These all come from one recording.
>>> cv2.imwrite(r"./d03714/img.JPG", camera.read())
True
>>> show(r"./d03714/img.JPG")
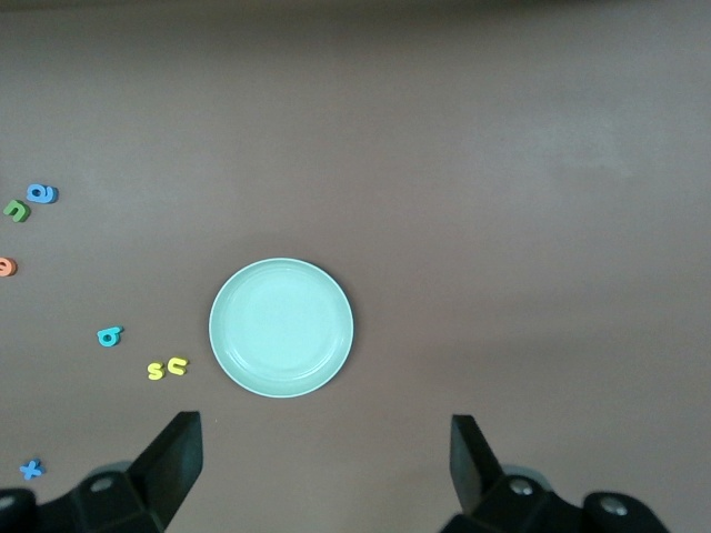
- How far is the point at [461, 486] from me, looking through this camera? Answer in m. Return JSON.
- {"value_m": 0.131}
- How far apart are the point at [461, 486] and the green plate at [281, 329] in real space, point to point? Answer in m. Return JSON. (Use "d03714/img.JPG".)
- {"value_m": 0.507}
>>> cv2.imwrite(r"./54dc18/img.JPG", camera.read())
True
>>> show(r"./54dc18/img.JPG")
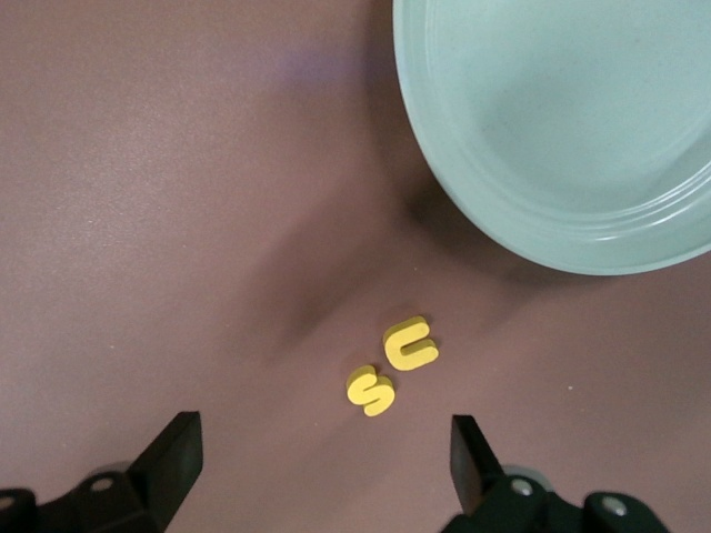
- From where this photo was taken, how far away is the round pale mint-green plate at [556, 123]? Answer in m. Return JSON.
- {"value_m": 0.184}
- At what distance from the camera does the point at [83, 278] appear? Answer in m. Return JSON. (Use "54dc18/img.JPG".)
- {"value_m": 0.191}
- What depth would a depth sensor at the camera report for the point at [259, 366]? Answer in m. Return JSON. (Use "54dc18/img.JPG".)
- {"value_m": 0.214}
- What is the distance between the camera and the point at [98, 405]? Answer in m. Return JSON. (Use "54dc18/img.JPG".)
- {"value_m": 0.212}
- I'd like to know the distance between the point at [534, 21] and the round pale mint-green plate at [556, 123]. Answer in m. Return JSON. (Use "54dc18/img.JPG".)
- {"value_m": 0.042}
